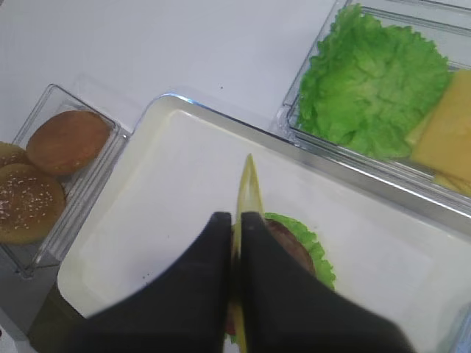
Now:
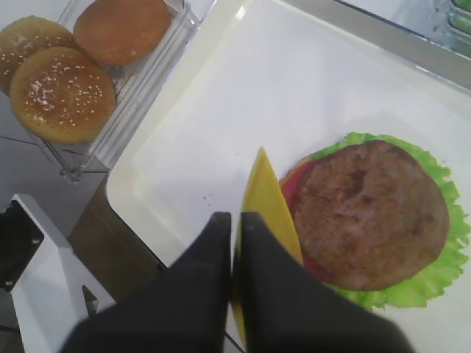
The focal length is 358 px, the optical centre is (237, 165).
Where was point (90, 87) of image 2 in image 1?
[41, 194]
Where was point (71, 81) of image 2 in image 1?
[24, 192]
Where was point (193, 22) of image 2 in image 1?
[125, 136]
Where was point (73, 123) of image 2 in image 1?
[26, 226]
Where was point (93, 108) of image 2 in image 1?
[45, 211]
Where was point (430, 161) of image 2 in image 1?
[303, 229]
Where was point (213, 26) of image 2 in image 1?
[142, 137]
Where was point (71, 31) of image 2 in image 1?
[25, 150]
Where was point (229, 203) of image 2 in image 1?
hidden
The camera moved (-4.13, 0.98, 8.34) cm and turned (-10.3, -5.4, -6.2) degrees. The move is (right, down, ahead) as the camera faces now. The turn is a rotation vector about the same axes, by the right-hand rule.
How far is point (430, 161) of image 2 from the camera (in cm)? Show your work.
Match in image 1: (303, 229)
Lens distortion: small
With the camera's turn undone = (303, 229) rotated by (10.3, 5.4, 6.2) degrees = (333, 173)
Parallax in x = 333 - 430 = -97 px
Pixels from centre = 333 - 237 = 96 px
Depth = (focal length * move right - pixels from centre * move ahead) / parallax = (358 * (-4.13) - 96 * 8.34) / (-97) = (-1478.54 - 800.64) / (-97) = -2279.18 / (-97) = 23.5 cm
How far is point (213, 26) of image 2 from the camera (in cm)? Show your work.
Match in image 1: (142, 137)
Lens distortion: small
With the camera's turn undone = (142, 137) rotated by (10.3, 5.4, 6.2) degrees = (182, 63)
Parallax in y = 63 - 26 = 37 px
Pixels from centre = 63 - 165 = -102 px
Depth = (focal length * move down - pixels from centre * move ahead) / parallax = (358 * 0.98 - (-102) * 8.34) / 37 = (350.84 - (-850.68)) / 37 = 1201.52 / 37 = 32.5 cm
